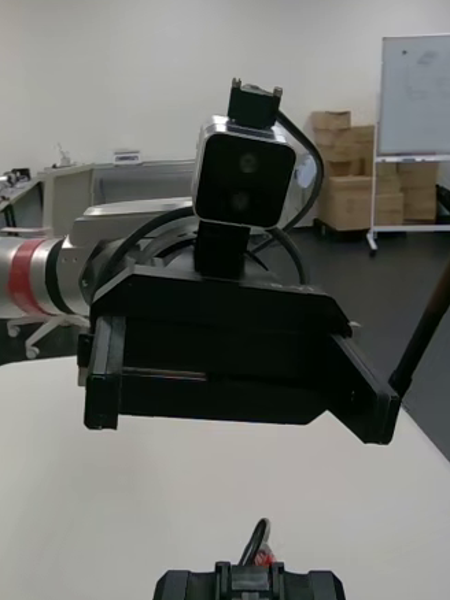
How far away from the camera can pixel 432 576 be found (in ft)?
1.762

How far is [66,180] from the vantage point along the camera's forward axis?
292.2 centimetres

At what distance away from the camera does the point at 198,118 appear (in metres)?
4.828

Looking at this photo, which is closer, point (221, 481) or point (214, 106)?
point (221, 481)

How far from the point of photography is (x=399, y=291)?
3.822 metres

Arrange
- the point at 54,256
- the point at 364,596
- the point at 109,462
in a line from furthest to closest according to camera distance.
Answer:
the point at 109,462 → the point at 364,596 → the point at 54,256

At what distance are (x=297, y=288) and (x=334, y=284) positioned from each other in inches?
152.81

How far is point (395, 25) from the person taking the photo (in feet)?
15.790

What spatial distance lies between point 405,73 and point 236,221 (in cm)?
466.8

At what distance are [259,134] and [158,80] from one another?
481.5 centimetres

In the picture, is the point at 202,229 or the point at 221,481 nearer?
the point at 202,229

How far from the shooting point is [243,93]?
0.245 m

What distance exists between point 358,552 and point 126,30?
4763 millimetres

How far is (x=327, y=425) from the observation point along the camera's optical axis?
825 mm

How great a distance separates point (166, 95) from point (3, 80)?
4.281 ft

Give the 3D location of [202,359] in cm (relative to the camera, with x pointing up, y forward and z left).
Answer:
(-2.7, 24.7, 1.0)

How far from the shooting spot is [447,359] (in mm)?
2738

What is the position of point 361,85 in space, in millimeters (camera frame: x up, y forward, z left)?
(1957, 4933, -1247)

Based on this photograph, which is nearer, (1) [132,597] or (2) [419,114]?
(1) [132,597]

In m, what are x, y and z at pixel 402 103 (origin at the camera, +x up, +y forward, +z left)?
(1.610, 4.398, -1.455)

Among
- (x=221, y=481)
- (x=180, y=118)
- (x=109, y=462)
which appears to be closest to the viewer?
(x=221, y=481)

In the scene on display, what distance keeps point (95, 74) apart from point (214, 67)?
997 mm

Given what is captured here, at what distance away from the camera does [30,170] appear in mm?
4730
